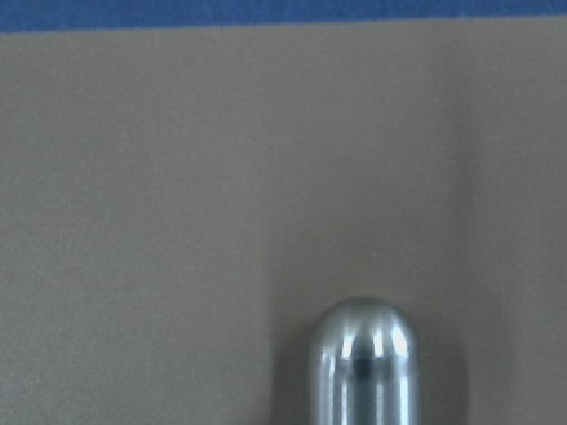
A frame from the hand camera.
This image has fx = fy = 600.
Need depth of the spot at (292, 202) from the camera. Roughly is fine. Say it as you would aloud.
Answer: fourteen centimetres
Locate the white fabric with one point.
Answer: not in view
How much is the distance from the steel rod at (363, 395) to the spot at (221, 296)? Roughly is fine. Say it as you would aloud.
Answer: four centimetres
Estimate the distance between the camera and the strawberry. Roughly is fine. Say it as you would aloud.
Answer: no strawberry visible
